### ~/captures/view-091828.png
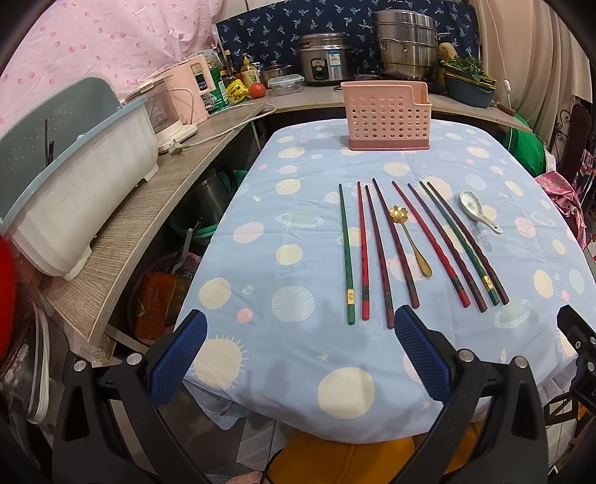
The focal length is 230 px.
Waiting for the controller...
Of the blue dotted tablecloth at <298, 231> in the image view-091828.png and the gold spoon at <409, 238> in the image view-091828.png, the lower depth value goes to the gold spoon.
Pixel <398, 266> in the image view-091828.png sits 254 mm from the camera.
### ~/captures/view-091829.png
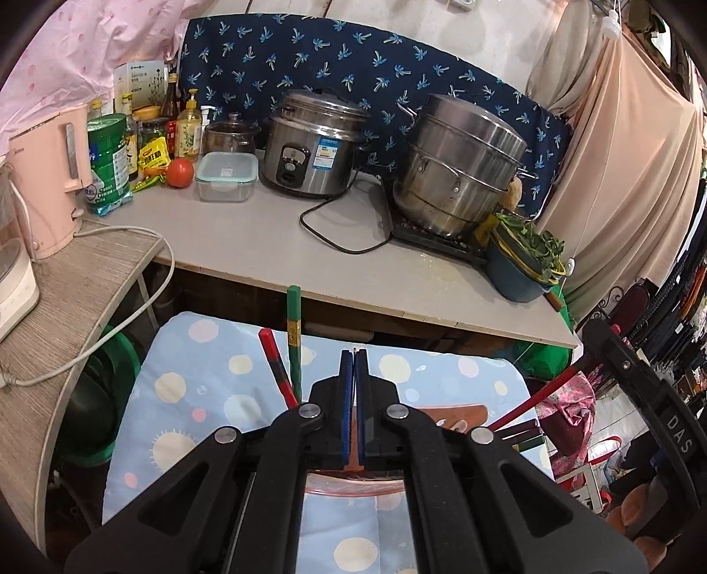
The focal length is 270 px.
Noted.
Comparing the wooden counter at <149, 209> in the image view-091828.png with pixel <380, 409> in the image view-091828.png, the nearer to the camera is pixel <380, 409> in the image view-091828.png.
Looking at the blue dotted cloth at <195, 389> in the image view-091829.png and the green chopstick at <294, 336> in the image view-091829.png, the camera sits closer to the green chopstick.
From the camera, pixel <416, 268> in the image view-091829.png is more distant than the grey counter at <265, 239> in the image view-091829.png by 86 mm.
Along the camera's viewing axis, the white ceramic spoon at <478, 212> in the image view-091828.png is 275 mm out.
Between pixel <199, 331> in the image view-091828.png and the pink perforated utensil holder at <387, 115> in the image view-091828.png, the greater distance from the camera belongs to the pink perforated utensil holder at <387, 115> in the image view-091828.png.
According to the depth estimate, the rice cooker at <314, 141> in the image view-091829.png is 550 mm from the camera.
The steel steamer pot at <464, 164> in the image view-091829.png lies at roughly 504 mm from the camera.
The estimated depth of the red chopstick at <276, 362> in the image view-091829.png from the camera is 158 mm.
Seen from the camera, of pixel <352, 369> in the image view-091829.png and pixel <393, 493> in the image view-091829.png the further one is pixel <393, 493> in the image view-091829.png.
